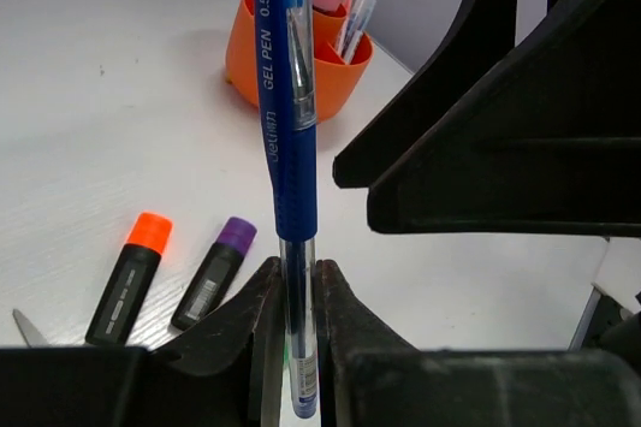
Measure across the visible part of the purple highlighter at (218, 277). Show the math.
Real span ≈ 2.7 cm
Endpoints: (199, 267), (230, 284)
Apparent span = √((230 - 199)² + (284 - 267)²) = 35 px
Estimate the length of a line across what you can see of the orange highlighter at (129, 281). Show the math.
Real span ≈ 2.5 cm
Endpoints: (112, 274), (147, 289)
Apparent span = √((147 - 112)² + (289 - 274)²) = 38 px
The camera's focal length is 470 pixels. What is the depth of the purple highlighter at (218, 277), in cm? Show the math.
Distance from the camera = focal length × real span / apparent span = 470 × 2.7 / 35 = 36.3 cm
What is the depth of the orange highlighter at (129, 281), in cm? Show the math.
Distance from the camera = focal length × real span / apparent span = 470 × 2.5 / 38 = 30.9 cm
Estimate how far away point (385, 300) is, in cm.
41.6
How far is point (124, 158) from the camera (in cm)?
39.8
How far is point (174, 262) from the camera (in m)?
0.353
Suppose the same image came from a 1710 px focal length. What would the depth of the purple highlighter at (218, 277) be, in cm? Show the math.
Distance from the camera = focal length × real span / apparent span = 1710 × 2.7 / 35 = 131.9 cm
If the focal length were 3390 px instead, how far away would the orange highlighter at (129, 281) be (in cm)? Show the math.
Distance from the camera = focal length × real span / apparent span = 3390 × 2.5 / 38 = 223.0 cm
